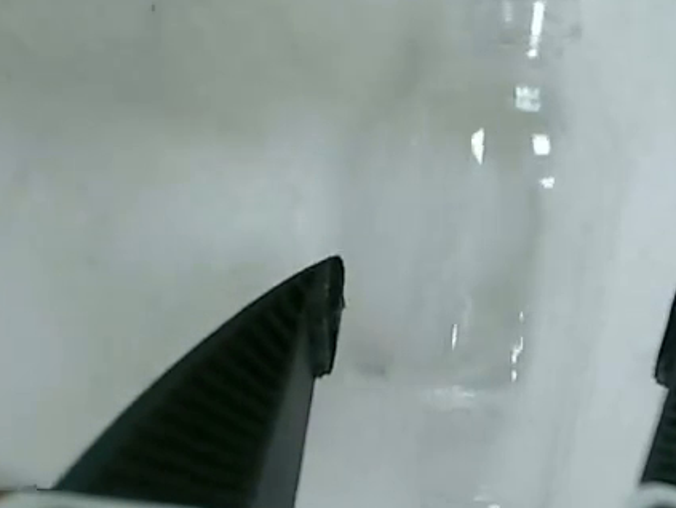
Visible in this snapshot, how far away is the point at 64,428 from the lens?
21.8cm

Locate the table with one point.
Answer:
(75, 67)

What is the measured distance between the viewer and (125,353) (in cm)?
20.3

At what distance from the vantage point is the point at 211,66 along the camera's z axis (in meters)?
0.162

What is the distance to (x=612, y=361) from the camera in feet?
0.580

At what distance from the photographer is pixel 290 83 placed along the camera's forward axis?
16.1 centimetres

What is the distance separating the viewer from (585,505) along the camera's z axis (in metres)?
0.197

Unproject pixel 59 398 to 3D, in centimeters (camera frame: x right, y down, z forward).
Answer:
(-7.7, 4.0, 21.3)

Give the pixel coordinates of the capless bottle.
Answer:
[502, 304]

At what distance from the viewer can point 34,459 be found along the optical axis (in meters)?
0.225

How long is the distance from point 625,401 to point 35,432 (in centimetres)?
16.4

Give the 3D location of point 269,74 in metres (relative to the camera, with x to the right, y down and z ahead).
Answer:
(-0.015, -0.040, 0.161)

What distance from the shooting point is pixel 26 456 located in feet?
0.738
